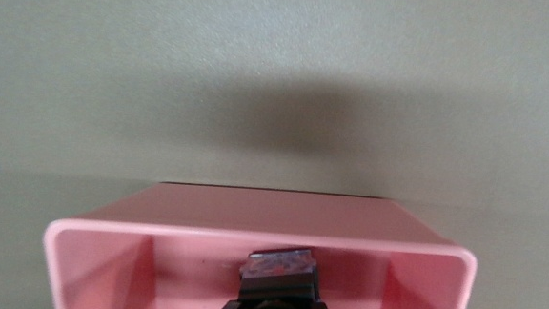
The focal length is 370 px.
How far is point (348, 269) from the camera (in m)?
0.204
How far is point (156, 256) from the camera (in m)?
0.198
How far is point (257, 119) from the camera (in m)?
0.182
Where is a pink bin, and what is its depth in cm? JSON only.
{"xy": [143, 266], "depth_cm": 18.6}
